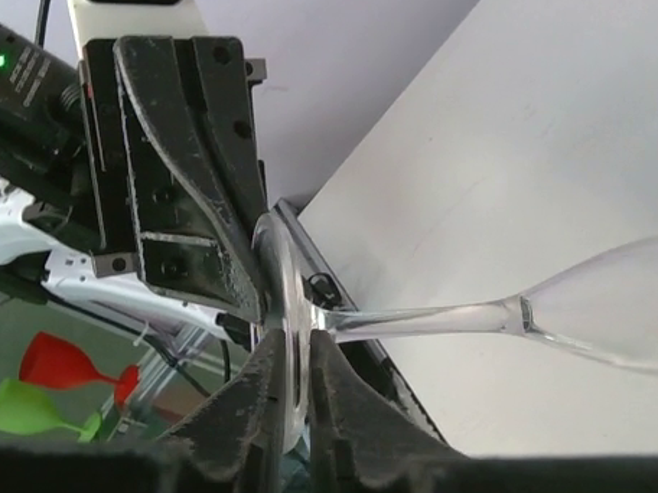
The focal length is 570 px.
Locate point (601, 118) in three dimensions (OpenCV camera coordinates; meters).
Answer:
(0.246, -0.115, 0.527)

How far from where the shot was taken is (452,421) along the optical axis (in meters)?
0.48

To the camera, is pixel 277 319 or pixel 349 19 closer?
pixel 277 319

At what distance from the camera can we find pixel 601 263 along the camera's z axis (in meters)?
0.46

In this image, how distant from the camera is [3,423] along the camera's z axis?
85.2 cm

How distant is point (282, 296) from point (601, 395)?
0.33 meters

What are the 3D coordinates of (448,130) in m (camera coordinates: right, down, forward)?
(0.137, -0.134, 0.667)

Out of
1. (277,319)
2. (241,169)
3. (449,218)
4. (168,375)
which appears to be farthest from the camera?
(168,375)

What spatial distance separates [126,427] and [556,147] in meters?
0.76

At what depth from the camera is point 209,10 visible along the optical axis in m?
0.69

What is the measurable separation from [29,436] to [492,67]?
87.7cm

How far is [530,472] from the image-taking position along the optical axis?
34 mm

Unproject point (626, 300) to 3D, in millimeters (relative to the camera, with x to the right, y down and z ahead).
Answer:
(223, 41, 429)

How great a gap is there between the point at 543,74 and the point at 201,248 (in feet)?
1.67

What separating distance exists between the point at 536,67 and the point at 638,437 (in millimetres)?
396

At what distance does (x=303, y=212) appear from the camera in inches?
31.53

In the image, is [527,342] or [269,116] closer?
[527,342]

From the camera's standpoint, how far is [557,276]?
1.546 ft

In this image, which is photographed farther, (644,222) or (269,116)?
(269,116)

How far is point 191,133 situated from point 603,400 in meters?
0.35

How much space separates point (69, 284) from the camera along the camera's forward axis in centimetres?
54.2

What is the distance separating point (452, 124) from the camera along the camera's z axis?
66.7 centimetres

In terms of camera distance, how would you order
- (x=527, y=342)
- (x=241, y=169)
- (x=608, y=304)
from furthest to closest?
(x=527, y=342)
(x=608, y=304)
(x=241, y=169)
